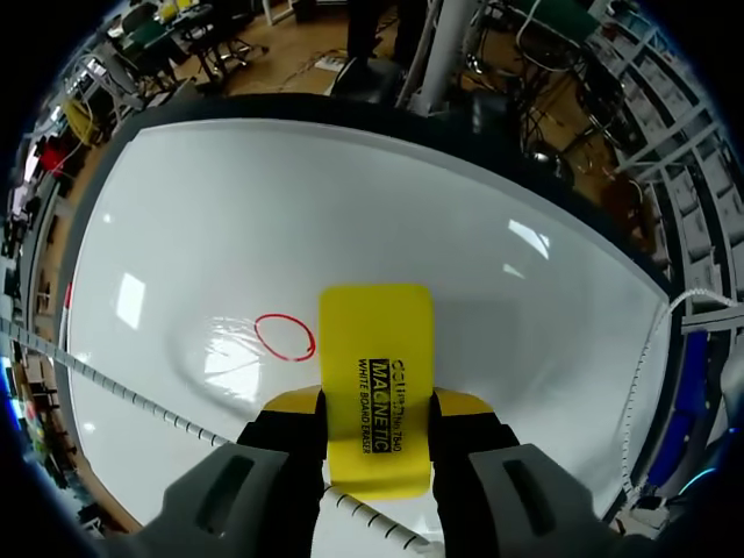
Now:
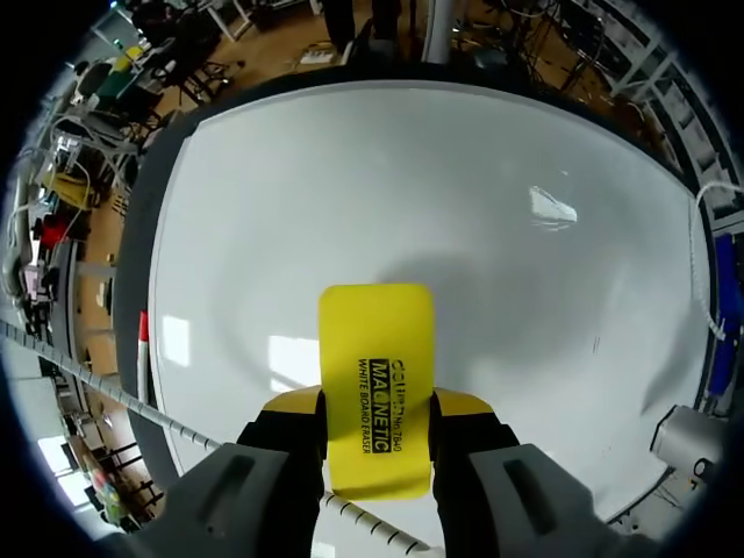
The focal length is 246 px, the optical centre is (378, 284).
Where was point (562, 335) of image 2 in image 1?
hidden
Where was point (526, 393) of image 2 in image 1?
hidden
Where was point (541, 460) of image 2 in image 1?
on the gripper
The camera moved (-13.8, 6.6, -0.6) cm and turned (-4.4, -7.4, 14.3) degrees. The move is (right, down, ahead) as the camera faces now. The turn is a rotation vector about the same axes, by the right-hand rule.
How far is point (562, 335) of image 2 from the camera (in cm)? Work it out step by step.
Match in image 1: hidden, so can't triangulate
Depth by eye ≈ 14.7 cm
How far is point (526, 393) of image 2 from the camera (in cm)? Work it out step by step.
Match in image 1: hidden, so can't triangulate
Depth by eye ≈ 14.7 cm
